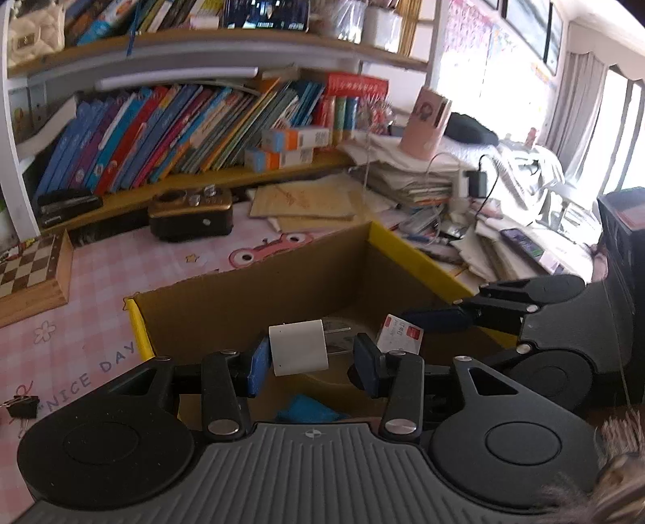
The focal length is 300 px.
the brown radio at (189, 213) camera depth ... 41 centimetres.
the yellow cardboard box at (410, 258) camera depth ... 27 centimetres.
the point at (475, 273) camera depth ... 42 centimetres.
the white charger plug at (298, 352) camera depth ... 14 centimetres.
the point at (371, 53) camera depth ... 54 centimetres.
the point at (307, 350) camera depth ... 14 centimetres.
